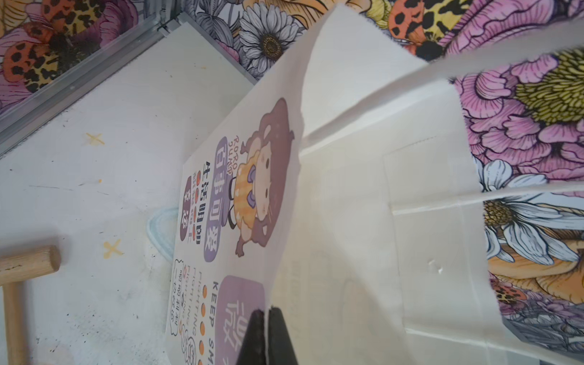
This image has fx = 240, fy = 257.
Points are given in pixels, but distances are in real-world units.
spatial distance point (67, 111) to point (494, 38) - 51.5 cm
spatial distance point (146, 98) to point (526, 53) - 47.0 cm
spatial distance point (38, 355) to point (9, 98) - 29.4 cm
point (526, 53) camera range - 29.3 cm
closest between point (38, 355) and point (55, 9) - Point (38, 355)
